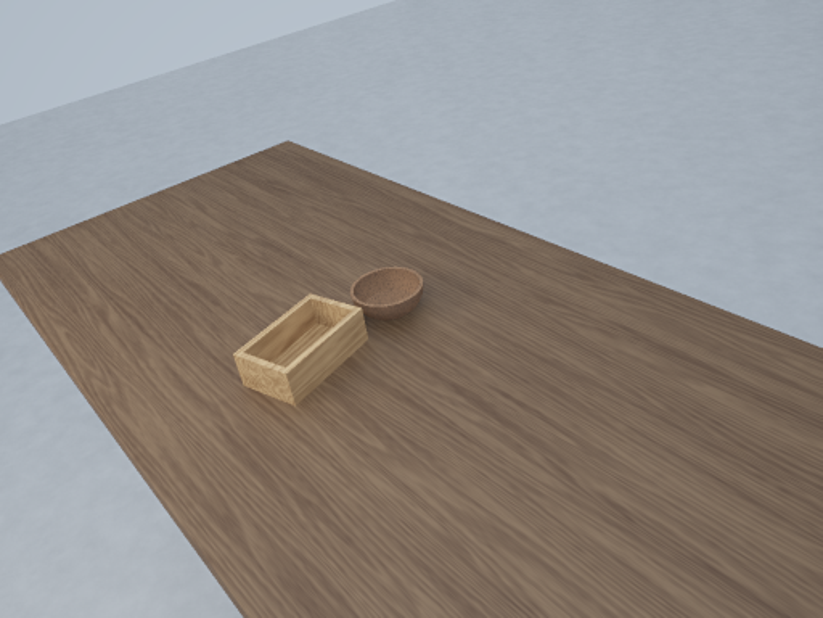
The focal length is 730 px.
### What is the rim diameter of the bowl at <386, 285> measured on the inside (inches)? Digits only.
3

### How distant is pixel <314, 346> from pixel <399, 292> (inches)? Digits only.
6

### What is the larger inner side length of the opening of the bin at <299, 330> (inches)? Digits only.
4

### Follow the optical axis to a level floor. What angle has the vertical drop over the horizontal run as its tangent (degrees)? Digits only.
33

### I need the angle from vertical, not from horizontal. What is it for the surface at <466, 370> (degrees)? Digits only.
90

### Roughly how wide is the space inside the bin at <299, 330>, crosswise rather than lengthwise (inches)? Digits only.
2

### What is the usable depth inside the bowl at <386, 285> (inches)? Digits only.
1

